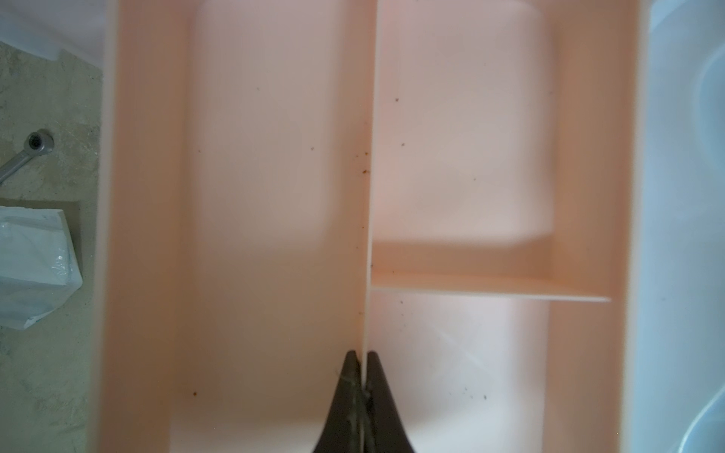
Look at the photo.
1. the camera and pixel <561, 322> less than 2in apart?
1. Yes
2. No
2
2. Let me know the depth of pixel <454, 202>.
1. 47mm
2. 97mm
2
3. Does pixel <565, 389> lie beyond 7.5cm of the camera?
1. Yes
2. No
1
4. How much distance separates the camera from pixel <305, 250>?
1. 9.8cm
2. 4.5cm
1
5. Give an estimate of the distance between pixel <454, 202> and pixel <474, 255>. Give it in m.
0.020m
